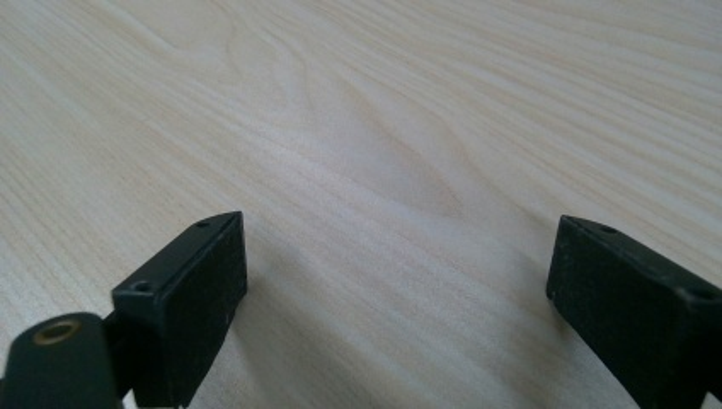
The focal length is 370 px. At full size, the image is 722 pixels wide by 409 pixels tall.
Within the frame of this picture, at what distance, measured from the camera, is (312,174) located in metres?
0.12

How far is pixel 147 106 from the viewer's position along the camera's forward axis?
0.436 feet

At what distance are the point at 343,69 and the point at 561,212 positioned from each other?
0.303 ft

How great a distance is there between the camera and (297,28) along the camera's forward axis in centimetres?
15.4

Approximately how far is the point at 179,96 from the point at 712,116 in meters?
0.19

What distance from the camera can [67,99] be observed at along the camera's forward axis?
13.4cm

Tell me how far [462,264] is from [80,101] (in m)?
0.14

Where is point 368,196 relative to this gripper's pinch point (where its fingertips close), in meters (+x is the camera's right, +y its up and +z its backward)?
(-0.006, 0.009, -0.003)

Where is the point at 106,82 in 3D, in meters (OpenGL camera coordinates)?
(-0.096, 0.046, -0.138)

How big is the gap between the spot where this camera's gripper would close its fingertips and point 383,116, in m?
0.04

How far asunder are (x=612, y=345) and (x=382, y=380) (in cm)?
5.0

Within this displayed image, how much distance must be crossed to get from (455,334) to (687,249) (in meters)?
0.07

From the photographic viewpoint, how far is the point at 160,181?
0.12 meters

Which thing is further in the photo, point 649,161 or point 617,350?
point 649,161

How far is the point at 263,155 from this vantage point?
123mm

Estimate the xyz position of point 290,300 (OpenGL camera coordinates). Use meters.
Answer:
(-0.019, -0.026, -0.100)

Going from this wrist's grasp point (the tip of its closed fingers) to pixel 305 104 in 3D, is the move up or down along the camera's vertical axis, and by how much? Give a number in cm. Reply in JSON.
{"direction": "up", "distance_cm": 4.2}

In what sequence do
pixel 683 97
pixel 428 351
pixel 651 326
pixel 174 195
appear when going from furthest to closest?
pixel 683 97 > pixel 174 195 > pixel 428 351 > pixel 651 326

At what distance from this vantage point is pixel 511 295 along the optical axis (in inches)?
3.98

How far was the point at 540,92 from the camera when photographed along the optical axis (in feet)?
0.45

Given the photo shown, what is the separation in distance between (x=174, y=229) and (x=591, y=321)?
0.11 m

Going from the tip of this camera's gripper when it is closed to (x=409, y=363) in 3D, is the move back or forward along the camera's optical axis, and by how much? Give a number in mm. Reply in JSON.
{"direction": "back", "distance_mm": 20}

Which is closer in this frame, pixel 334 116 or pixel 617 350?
pixel 617 350

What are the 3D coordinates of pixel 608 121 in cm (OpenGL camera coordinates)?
(8.9, 3.0, -13.2)

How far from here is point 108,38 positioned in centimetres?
15.1

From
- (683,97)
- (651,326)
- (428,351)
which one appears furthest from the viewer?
(683,97)
